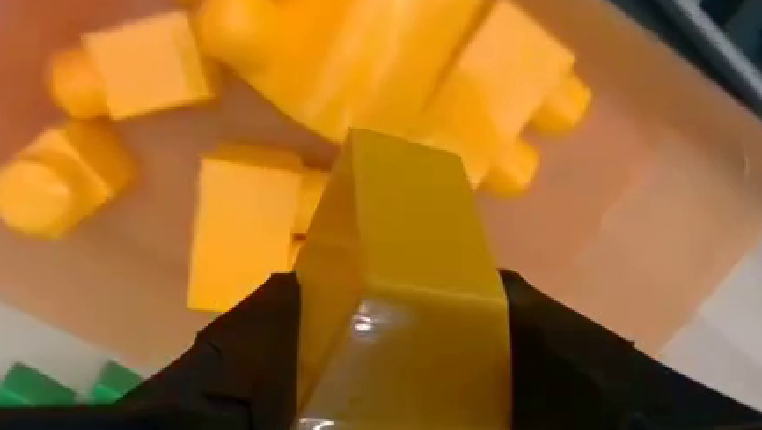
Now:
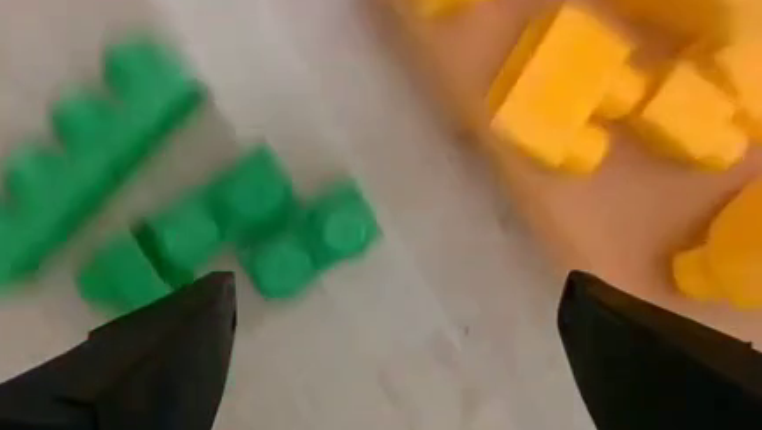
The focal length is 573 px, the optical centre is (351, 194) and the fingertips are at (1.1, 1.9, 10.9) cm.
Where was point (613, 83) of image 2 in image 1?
[297, 210]
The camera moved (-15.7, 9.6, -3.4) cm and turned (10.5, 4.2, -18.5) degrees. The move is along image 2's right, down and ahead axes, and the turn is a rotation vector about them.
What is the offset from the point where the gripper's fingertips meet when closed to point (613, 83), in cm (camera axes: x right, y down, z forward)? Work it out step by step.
Same point in image 1: (297, 210)
Lens distortion: small
Without the rotation = (297, 210) rotated by (-10.5, -4.2, 18.5) degrees = (234, 290)
Disparity in x = 234 - 613 = -379 px
Pixels from centre = 234 - 351 = -117 px
Depth = (focal length * move right - pixels from centre * move ahead) / disparity = (573 * (-15.7) - (-117) * (-3.4)) / (-379) = (-8996.1 - 397.8) / (-379) = -9393.9 / (-379) = 24.8 cm
Right of the camera = (x - centre x) * depth / focal length = (613 - 351) * 24.8 / 573 = 11.3 cm
Down from the camera = (y - centre y) * depth / focal length = (83 - 194) * 24.8 / 573 = -4.8 cm
Offset = (right, down, depth) - fingertips = (11.3, -4.8, 24.8) - (1.1, 1.9, 10.9) = (10.2, -6.7, 13.9) cm
Between the fingers? no
